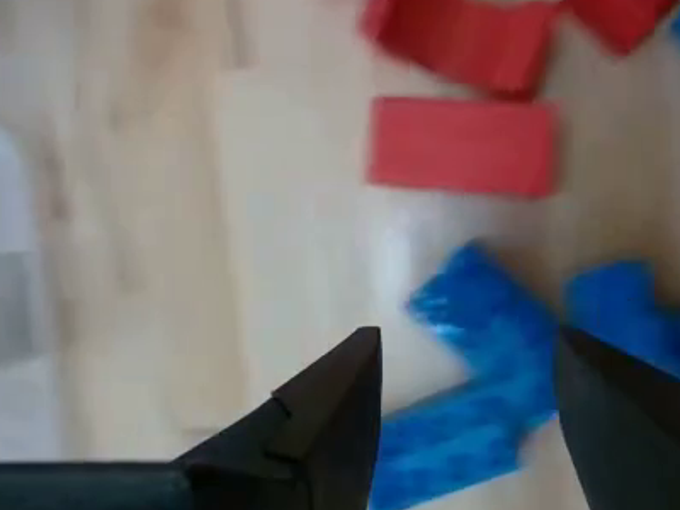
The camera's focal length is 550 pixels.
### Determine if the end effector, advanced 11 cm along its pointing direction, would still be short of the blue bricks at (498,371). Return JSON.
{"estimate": false}

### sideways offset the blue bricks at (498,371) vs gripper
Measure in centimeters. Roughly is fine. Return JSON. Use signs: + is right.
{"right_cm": 2}

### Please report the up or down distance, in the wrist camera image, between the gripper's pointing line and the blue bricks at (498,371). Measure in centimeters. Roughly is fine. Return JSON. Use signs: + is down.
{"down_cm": 5}

